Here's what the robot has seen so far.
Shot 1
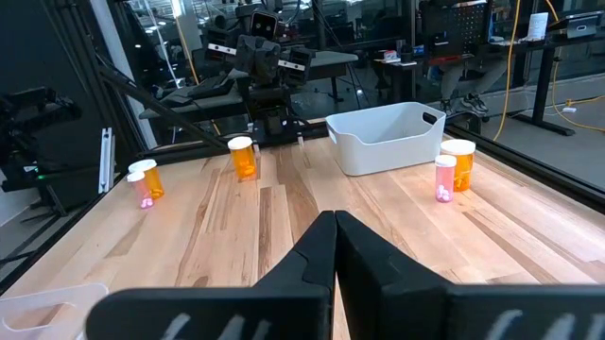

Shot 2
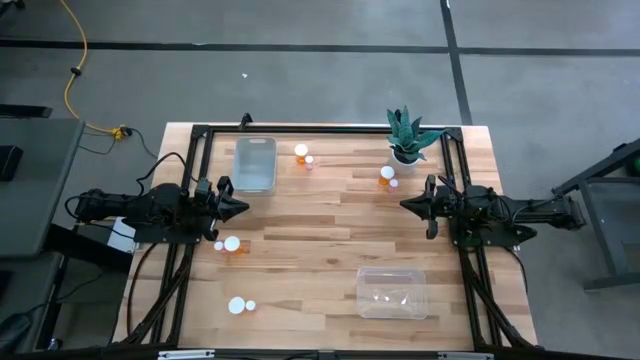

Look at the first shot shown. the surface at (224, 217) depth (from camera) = 46.5 centimeters
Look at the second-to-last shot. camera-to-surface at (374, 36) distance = 329.7 centimeters
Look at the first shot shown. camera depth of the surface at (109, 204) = 56.4 centimeters
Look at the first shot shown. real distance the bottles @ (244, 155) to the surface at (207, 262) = 24.6 centimeters
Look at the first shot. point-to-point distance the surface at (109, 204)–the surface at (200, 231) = 25.2 centimeters
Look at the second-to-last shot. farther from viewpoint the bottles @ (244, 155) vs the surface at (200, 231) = The bottles @ (244, 155)
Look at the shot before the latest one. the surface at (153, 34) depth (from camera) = 339.4 centimeters
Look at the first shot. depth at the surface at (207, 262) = 37.3 centimeters
